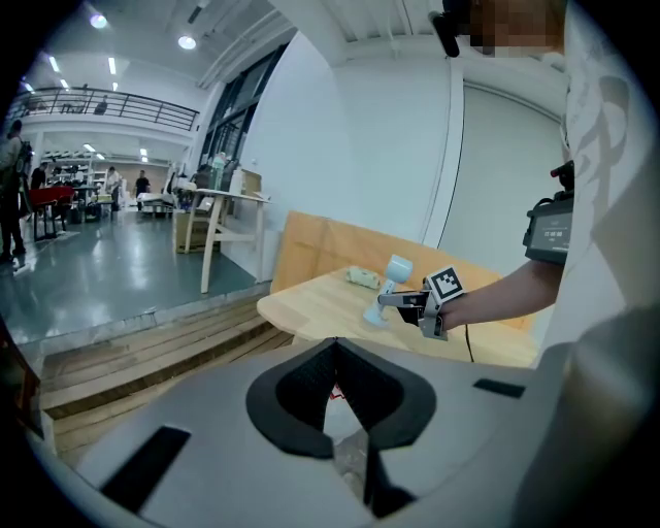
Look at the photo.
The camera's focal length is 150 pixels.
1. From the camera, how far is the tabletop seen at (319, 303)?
490 mm
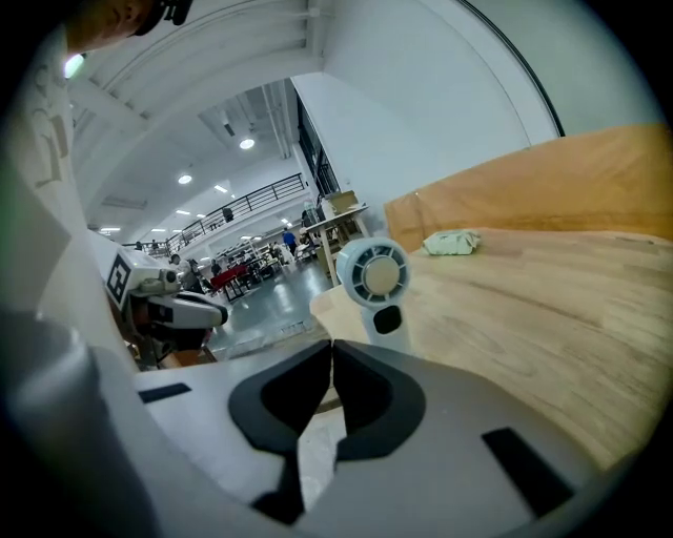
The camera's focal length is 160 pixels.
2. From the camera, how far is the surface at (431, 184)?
740 mm
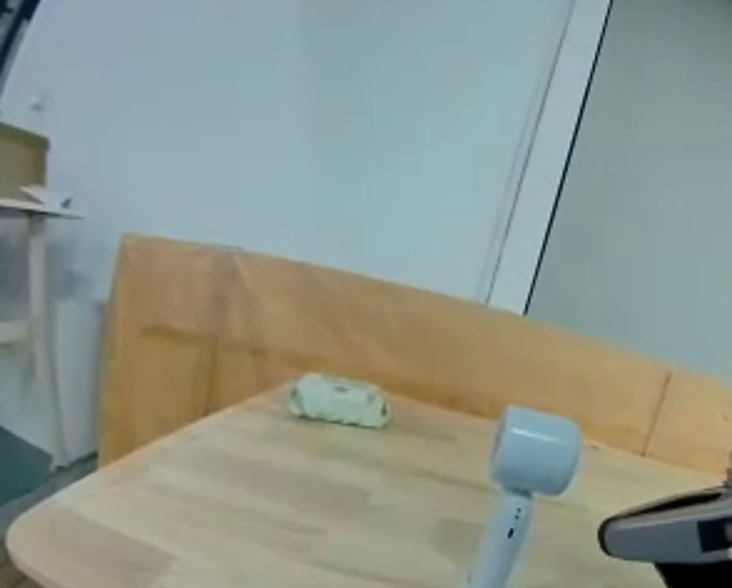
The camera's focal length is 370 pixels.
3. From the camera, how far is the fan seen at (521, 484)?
216 mm
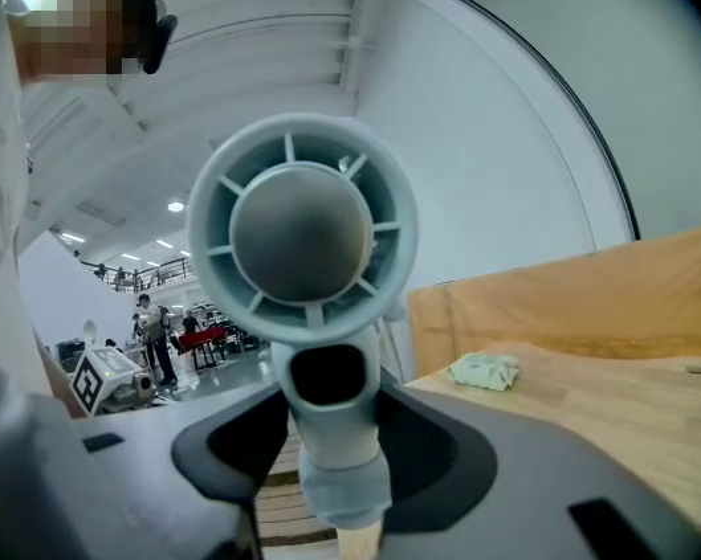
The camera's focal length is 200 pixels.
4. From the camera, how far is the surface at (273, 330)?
63 mm
